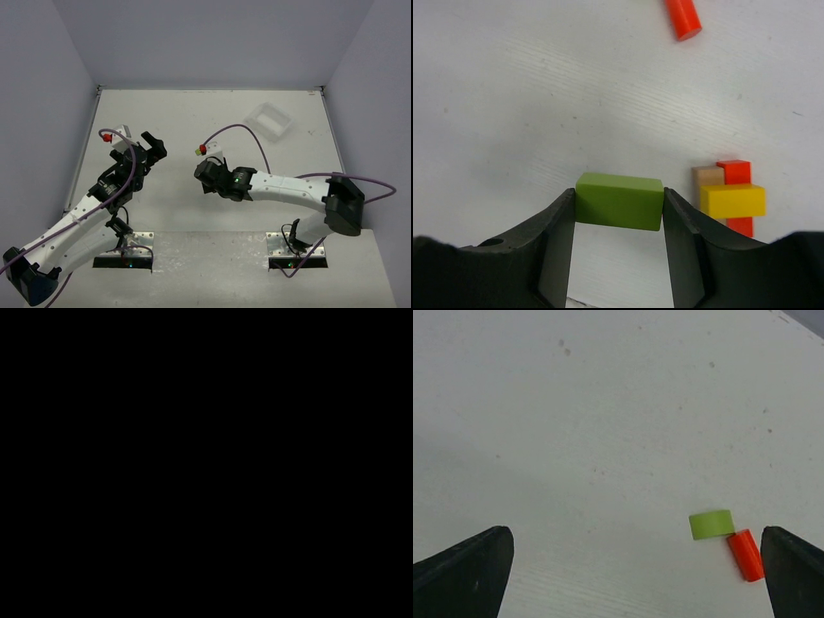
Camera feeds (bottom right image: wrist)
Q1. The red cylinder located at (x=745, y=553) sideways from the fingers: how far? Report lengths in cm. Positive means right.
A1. 10.2

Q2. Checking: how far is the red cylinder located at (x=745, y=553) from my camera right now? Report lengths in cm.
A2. 42.5

